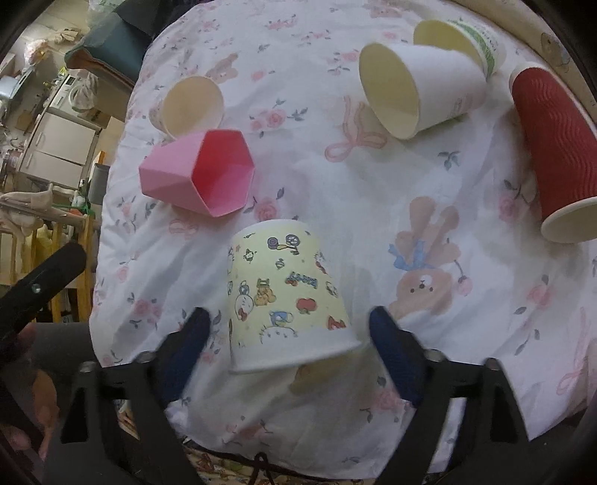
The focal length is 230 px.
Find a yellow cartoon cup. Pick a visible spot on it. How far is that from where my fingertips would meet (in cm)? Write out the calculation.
Where the fingertips would meet: pixel (291, 311), depth ~ 12.9 cm
Yellow cartoon cup: pixel (287, 312), depth ~ 9.1 cm
Ahead = object depth - fingertip depth = 9.1 - 12.9 = -3.8 cm
Right of the fingertips ~ -0.2 cm
Down from the fingertips ~ -1.0 cm
Total distance = sqrt(ahead**2 + right**2 + down**2) = sqrt((-3.8)**2 + (-0.2)**2 + (-1.0)**2) = 3.9 cm
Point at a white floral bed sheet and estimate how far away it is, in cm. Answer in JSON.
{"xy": [440, 209], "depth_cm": 12.2}
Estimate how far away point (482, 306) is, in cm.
10.1
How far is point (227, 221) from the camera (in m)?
0.18
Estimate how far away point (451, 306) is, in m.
0.11
